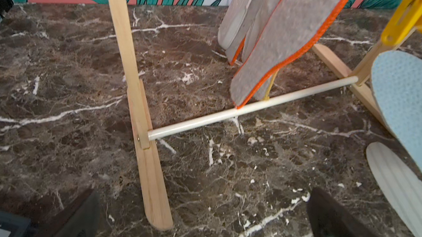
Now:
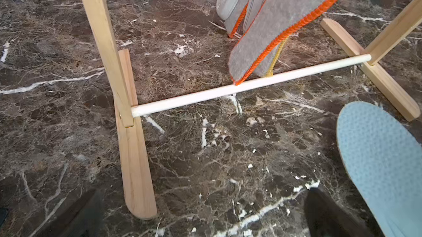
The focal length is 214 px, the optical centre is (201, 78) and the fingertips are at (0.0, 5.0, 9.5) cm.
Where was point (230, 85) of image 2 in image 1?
[232, 109]
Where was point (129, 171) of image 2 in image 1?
[148, 188]
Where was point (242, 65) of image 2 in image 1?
[242, 92]
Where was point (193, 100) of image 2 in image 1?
[200, 123]
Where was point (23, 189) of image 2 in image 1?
[58, 206]
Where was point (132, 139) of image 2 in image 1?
[148, 160]
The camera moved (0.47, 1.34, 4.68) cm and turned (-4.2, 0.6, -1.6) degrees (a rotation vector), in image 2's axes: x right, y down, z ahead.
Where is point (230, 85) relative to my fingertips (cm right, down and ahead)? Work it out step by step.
Match in image 1: (232, 109)
Lens distortion: small
Without the rotation = (232, 109) rotated by (4.2, -0.6, 1.6) degrees = (229, 94)
Disparity in y = 94 - 85 = 9 px, too small to triangulate
Depth by eye: about 30.8 cm
Right of the camera = (x - centre x) * depth / focal length = (230 - 201) * 30.8 / 214 = 4.2 cm
Down from the camera = (y - centre y) * depth / focal length = (85 - 78) * 30.8 / 214 = 1.0 cm
Offset = (right, down, depth) - fingertips = (4.2, 1.0, 30.8) - (0.0, 5.0, 9.5) = (4.2, -4.0, 21.3) cm
Between the fingers? no
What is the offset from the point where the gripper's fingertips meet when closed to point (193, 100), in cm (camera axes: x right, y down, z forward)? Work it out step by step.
Match in image 1: (200, 123)
Lens distortion: small
Without the rotation = (200, 123) rotated by (4.2, -0.6, 1.6) degrees = (197, 107)
Disparity in y = 107 - 100 = 7 px, too small to triangulate
Depth by eye: about 29.0 cm
Right of the camera: about -1.1 cm
Down from the camera: about 2.8 cm
Offset = (right, down, depth) - fingertips = (-1.1, 2.8, 29.0) - (0.0, 5.0, 9.5) = (-1.1, -2.2, 19.5) cm
Between the fingers? no
